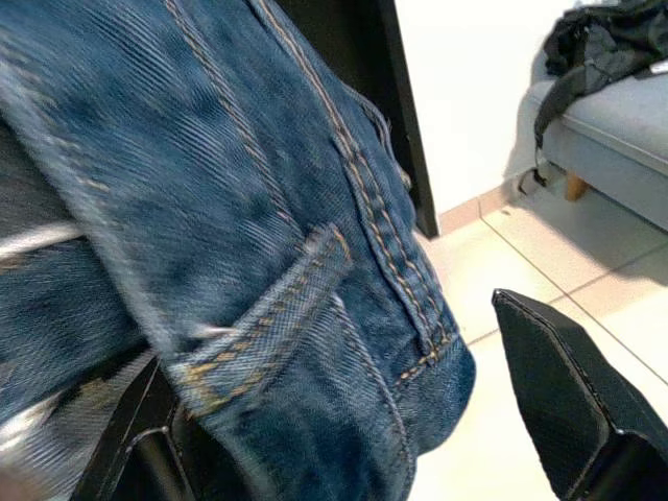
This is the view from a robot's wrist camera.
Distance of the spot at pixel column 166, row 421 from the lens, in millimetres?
Approx. 73 millimetres.
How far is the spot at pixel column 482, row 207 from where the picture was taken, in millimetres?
Approx. 1133 millimetres.
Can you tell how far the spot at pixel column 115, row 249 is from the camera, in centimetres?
Approx. 7.7 centimetres.
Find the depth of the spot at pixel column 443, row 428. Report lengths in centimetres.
Approx. 14.4 centimetres.
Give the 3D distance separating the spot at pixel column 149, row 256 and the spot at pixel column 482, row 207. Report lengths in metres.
Approx. 1.144 metres.
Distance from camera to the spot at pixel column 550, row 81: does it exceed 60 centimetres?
Yep.
